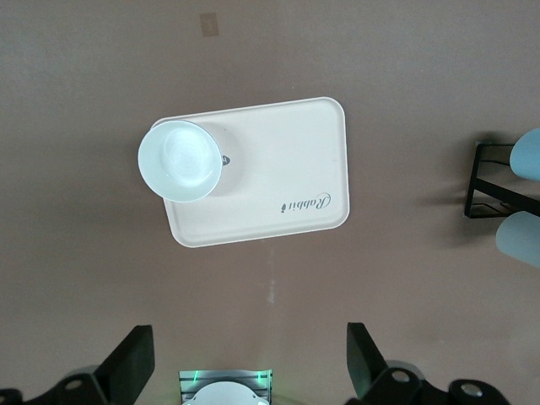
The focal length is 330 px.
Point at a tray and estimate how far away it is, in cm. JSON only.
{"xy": [288, 169], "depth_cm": 54.0}
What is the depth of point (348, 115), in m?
0.517
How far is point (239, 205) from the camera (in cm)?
55.5
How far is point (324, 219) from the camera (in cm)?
57.3
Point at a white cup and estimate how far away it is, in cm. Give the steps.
Pixel: (180, 160)
Endpoints: (137, 161), (222, 161)
Size in the image = 222 - 137 = 85 px
Real size: about 12.0 cm
Depth = focal length * real size / size in the image = 330 * 12.0 / 85 = 46.6 cm
